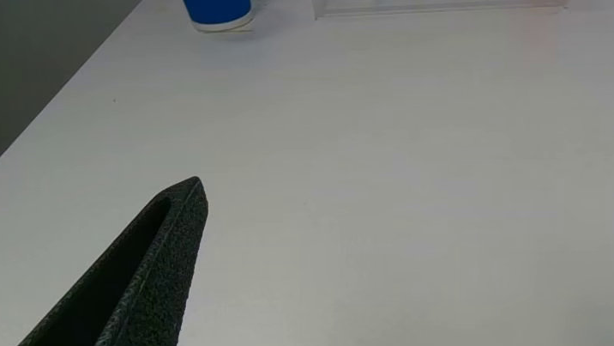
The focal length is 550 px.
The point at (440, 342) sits 24.2 cm from the camera.
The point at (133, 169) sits 38.9 cm from the camera.
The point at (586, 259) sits 26.3 cm from the camera.
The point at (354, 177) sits 34.6 cm from the camera.
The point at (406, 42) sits 48.4 cm from the camera.
